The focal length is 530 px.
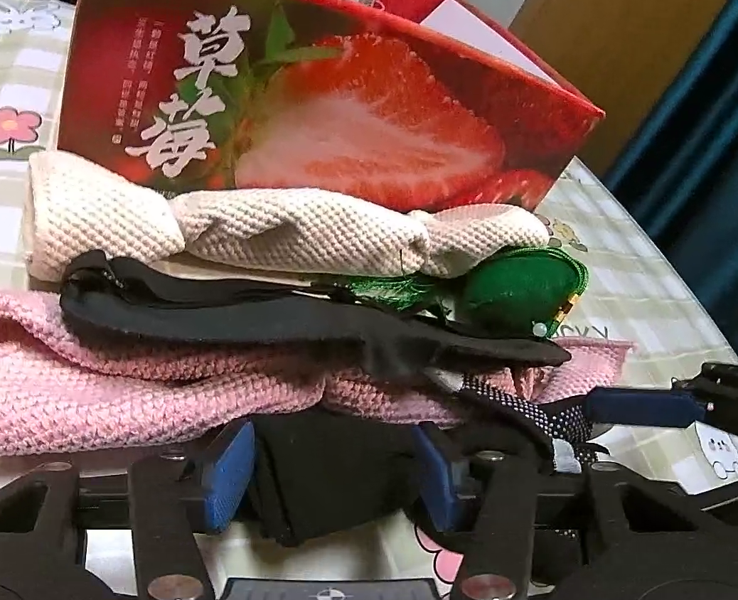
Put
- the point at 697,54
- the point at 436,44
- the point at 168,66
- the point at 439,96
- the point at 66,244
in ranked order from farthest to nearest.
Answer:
the point at 697,54 > the point at 439,96 > the point at 436,44 > the point at 168,66 > the point at 66,244

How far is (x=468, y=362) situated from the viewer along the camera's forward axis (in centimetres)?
21.5

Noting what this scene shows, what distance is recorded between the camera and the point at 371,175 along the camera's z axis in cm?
28.6

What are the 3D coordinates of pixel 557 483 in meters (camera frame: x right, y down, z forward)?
(0.037, 0.036, 0.096)

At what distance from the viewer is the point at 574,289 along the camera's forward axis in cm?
27.9

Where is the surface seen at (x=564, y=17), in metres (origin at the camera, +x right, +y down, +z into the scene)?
(0.315, -0.445, 0.716)

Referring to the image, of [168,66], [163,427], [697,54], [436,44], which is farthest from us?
[697,54]

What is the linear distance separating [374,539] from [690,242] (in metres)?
0.832

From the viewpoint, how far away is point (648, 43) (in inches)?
29.04

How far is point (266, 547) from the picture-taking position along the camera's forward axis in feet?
0.551

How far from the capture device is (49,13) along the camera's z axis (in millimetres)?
360

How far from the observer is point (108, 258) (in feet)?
0.600

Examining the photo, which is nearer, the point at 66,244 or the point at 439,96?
the point at 66,244

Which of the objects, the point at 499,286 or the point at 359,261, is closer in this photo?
the point at 359,261

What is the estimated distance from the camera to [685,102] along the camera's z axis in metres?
0.782

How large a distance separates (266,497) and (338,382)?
59mm

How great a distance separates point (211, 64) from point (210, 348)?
0.123 meters

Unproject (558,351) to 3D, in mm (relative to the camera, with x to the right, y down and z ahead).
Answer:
(94, 25, 252)

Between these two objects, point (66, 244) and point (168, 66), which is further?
point (168, 66)

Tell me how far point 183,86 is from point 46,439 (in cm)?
15.7

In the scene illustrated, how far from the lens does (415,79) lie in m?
0.247

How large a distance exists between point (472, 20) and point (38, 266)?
1.282 ft

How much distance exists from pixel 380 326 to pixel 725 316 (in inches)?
28.93
